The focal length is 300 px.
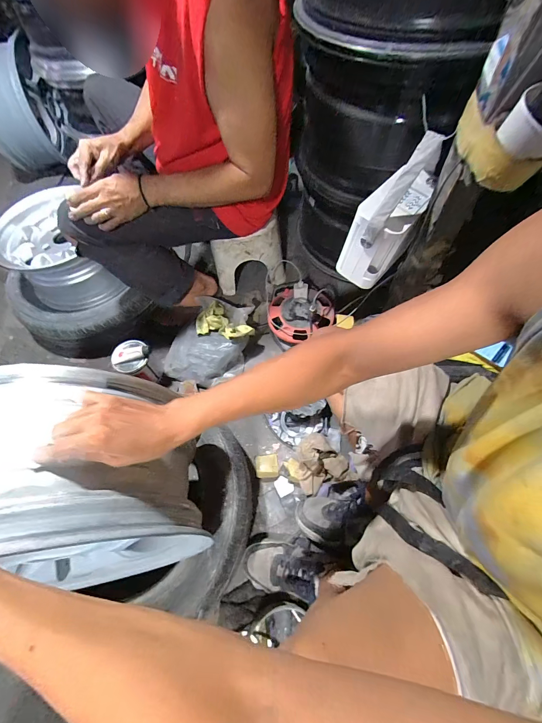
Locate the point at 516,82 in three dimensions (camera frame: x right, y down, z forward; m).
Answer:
(0.294, -0.335, 0.356)

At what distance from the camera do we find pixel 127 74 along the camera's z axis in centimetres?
69.3

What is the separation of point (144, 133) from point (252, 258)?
39.2 centimetres

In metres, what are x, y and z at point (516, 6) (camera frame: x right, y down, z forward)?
(0.269, -0.387, 0.323)

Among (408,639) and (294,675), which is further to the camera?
(408,639)

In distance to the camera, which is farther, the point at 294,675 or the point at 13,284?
the point at 13,284

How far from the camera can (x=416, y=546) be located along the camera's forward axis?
0.41 metres

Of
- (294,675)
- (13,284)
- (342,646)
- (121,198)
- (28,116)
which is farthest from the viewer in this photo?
(28,116)

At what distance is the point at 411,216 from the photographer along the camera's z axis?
1.778 ft

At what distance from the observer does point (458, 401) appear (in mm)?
511

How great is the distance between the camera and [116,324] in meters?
0.90

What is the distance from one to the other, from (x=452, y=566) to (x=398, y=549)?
7.4cm

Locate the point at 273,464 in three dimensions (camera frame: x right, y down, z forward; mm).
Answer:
(8, 273, 786)

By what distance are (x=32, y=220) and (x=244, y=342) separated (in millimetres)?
731

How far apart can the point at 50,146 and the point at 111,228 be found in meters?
0.91

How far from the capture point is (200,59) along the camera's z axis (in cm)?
46.5

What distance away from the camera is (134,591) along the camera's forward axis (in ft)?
1.92

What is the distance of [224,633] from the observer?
21.5 centimetres

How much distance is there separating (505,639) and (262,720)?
0.31m

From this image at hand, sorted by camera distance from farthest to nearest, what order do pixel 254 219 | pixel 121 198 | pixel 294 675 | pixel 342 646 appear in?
1. pixel 254 219
2. pixel 121 198
3. pixel 342 646
4. pixel 294 675

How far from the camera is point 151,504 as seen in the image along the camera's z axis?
0.38 metres

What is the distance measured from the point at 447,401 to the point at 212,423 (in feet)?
1.34

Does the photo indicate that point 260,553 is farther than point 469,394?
Yes
